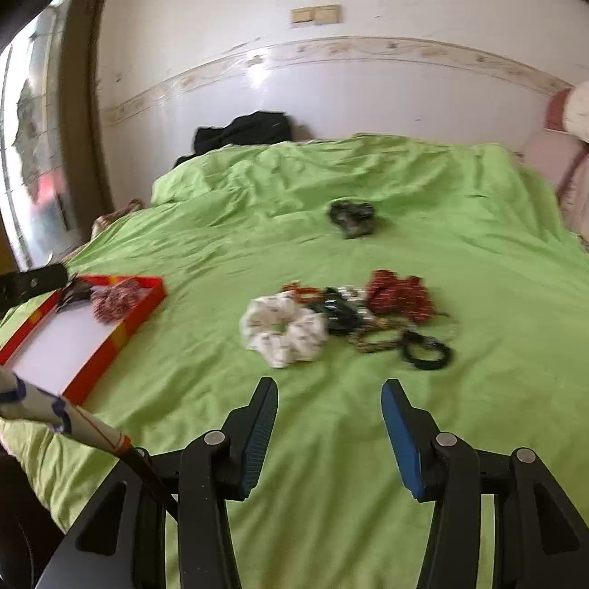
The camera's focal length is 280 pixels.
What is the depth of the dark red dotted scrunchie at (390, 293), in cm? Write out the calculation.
True size ≈ 8.3 cm
Opposite edges: (366, 288), (432, 302)
Size in pixels = √((432 - 366)² + (302 - 288)²) = 67 px
Depth = focal length × true size / size in pixels = 280 × 8.3 / 67 = 34.7 cm
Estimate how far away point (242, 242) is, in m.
0.506
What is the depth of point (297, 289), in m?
0.369
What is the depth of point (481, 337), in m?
0.288
